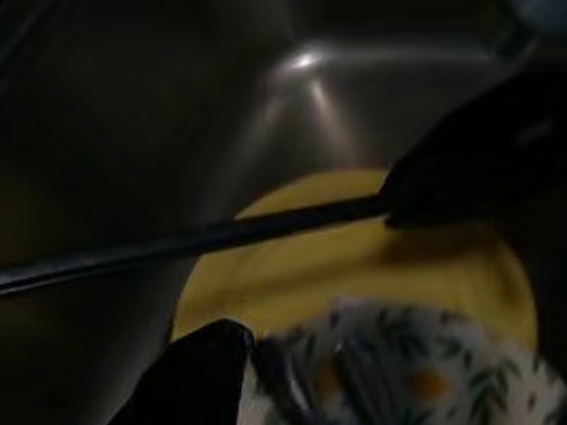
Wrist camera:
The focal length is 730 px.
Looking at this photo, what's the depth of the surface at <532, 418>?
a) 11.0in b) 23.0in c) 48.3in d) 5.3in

a)

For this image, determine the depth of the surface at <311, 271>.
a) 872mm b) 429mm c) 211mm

b)

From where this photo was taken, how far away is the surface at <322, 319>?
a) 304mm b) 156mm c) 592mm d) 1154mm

a)

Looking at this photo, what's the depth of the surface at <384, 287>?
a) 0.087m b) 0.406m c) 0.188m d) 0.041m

b)

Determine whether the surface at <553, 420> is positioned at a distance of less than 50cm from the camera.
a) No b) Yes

b)

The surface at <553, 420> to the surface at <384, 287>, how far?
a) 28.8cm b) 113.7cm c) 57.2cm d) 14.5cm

d)

